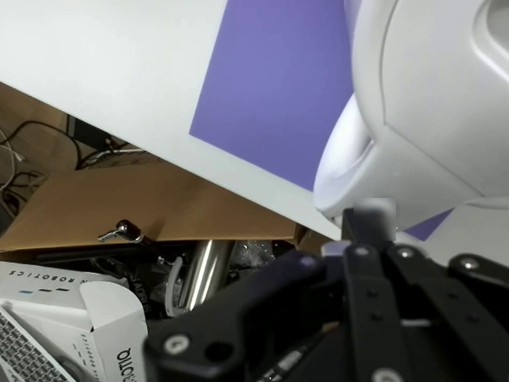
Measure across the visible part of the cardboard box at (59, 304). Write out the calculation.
Real size ≈ 19.3 cm
Edge pixels: (52, 356), (64, 270)
Size in pixels = √((64 - 52)² + (356 - 270)²) = 87 px
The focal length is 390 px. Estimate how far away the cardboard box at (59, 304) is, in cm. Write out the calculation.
Distance from the camera = focal length × real size / size in pixels = 390 × 19.3 / 87 = 86.5 cm
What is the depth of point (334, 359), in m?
0.085
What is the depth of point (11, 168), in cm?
143.6
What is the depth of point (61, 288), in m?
0.883
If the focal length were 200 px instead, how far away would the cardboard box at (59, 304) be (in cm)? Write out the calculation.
Distance from the camera = focal length × real size / size in pixels = 200 × 19.3 / 87 = 44.4 cm
